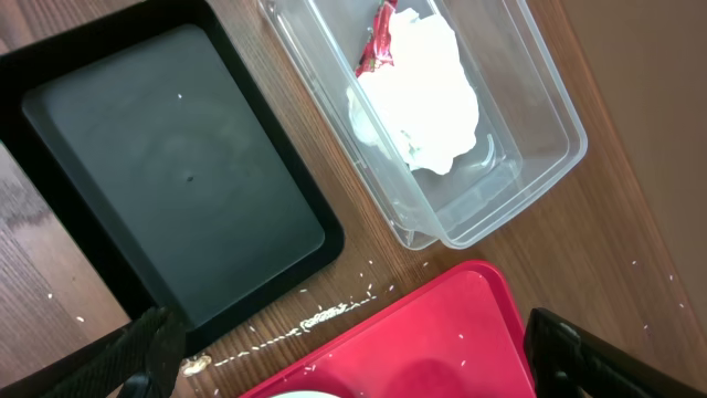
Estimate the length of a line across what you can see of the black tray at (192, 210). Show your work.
Real span: about 27.7 cm
Edges: (75, 29), (261, 307)
Apparent span = sqrt((261 - 75)^2 + (307 - 29)^2) = 334 px
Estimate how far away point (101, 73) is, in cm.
31.1
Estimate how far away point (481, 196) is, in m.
0.418
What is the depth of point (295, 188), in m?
0.360
